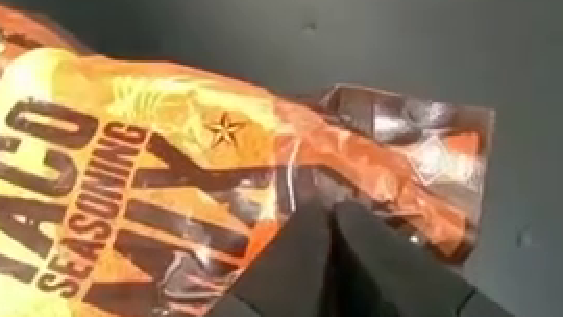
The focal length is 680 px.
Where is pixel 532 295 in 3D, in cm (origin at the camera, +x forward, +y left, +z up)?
(13.3, -4.9, -2.6)

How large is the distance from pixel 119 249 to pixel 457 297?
0.059 metres

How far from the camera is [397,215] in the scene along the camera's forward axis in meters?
0.110

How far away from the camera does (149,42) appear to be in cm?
15.2

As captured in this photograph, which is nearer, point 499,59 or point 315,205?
point 315,205

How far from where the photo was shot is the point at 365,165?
0.370ft

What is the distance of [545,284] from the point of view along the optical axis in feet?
0.438

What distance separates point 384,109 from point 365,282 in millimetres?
44

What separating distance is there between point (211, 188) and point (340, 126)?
2.5cm

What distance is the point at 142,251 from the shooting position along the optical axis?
111mm

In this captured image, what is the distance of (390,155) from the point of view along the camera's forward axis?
0.377 ft

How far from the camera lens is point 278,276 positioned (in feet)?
0.262

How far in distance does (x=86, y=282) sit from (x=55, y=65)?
0.136ft

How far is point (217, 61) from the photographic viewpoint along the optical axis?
0.491 ft

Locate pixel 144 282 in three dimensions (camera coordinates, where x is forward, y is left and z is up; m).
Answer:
(0.110, 0.022, -0.020)

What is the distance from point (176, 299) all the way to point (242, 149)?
27mm

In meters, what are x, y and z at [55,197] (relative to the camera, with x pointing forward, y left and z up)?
(0.115, 0.039, -0.006)

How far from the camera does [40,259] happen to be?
112 millimetres
